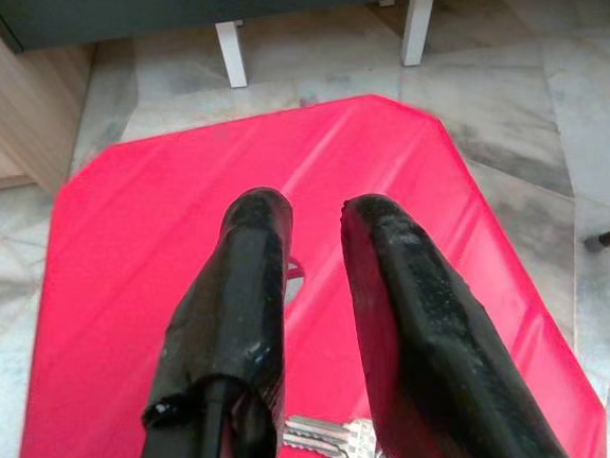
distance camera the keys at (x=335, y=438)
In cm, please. 18.3
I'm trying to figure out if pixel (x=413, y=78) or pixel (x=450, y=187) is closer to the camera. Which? pixel (x=450, y=187)
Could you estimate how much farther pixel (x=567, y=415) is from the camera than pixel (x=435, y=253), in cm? 12.4
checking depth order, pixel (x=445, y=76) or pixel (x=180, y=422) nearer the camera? pixel (x=180, y=422)
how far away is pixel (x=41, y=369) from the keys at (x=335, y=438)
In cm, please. 15.6
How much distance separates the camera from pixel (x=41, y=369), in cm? 22.1
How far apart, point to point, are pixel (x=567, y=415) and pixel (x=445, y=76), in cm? 91.1
